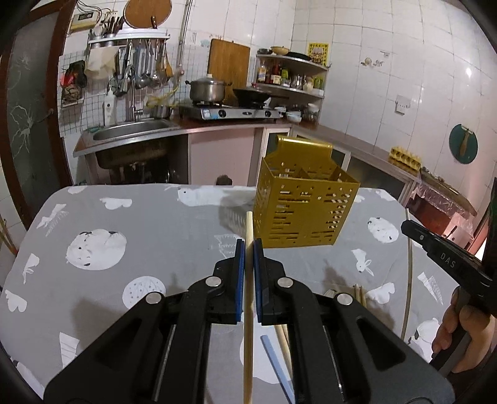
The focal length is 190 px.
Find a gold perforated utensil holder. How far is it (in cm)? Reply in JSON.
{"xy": [303, 211], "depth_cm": 28.1}
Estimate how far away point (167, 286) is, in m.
0.22
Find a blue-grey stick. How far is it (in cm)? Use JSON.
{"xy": [273, 358], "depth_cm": 15.7}
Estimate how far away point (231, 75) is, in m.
1.49
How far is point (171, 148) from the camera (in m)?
1.04
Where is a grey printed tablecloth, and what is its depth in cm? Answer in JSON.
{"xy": [140, 218], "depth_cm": 31.8}
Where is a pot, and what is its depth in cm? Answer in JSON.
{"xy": [208, 89], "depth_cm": 107.9}
